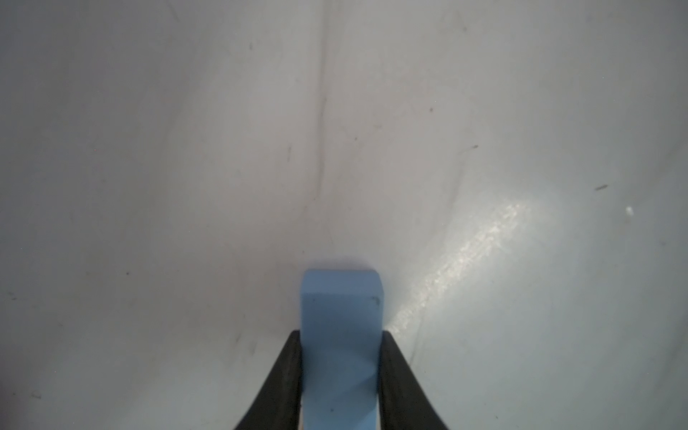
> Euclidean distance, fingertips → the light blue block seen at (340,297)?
Around 3 cm.
